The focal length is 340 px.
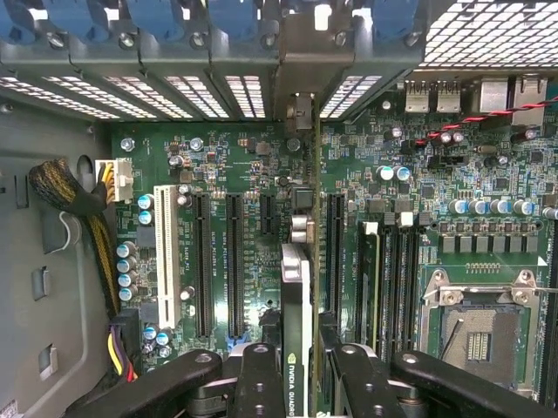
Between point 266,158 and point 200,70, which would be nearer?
point 200,70

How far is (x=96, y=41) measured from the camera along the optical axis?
9.6 cm

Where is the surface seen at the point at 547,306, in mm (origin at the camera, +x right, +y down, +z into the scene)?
(175, 61, 221)

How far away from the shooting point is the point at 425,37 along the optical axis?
9.8 cm

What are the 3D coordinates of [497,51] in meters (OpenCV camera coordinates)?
(0.095, -0.070, 0.147)

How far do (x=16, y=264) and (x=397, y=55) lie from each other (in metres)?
0.165

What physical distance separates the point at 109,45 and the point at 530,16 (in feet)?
0.450

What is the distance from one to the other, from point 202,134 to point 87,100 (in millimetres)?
71

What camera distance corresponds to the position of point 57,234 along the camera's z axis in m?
0.165

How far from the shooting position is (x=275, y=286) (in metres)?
0.218

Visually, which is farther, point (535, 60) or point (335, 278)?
point (335, 278)

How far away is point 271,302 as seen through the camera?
0.718 ft

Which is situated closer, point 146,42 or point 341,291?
point 146,42

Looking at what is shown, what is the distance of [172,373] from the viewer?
0.295 ft

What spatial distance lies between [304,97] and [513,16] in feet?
0.247

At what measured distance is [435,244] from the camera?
0.216 meters

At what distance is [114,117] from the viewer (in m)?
0.187

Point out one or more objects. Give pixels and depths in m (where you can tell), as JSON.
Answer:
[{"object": "green board", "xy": [227, 174], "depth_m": 0.211}, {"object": "gpu", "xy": [296, 323]}]
